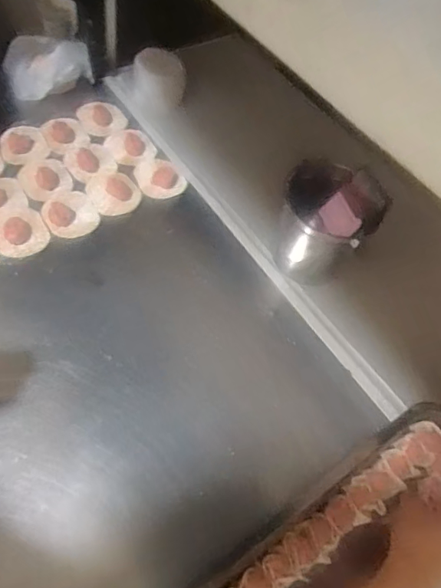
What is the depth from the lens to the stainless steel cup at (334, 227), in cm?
69.0
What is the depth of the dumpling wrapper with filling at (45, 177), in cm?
78.4
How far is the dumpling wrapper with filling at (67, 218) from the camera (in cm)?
74.8
